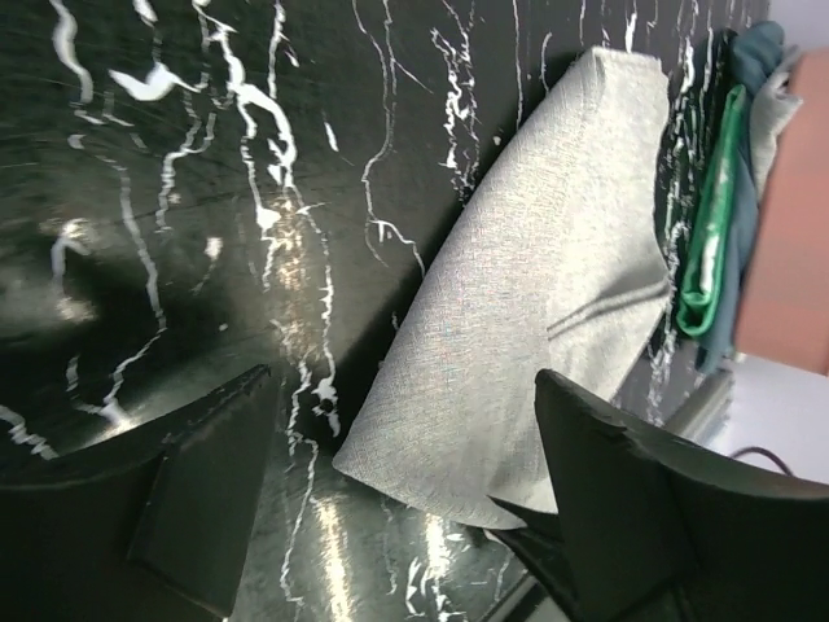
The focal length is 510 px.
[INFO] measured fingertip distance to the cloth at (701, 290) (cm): 43.7
